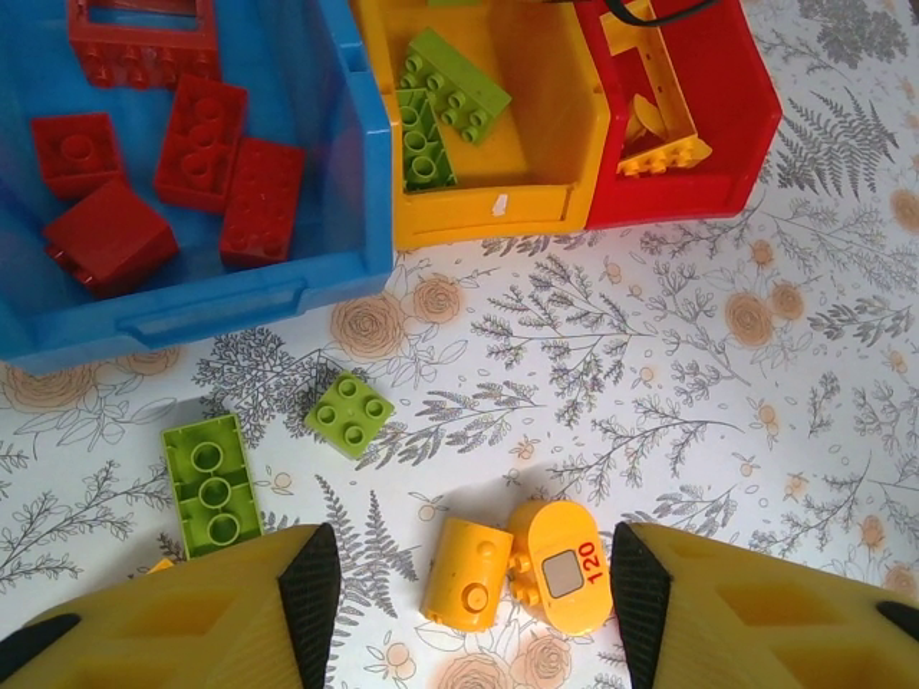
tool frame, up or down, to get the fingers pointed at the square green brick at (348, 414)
It's down in the gripper's frame.

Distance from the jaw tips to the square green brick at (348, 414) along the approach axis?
157 mm forward.

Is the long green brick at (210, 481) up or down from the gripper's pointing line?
It's down.

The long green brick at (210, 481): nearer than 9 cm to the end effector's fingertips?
nope

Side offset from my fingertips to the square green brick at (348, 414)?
Approximately 58 mm left.

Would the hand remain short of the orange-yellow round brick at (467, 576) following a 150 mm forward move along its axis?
nope

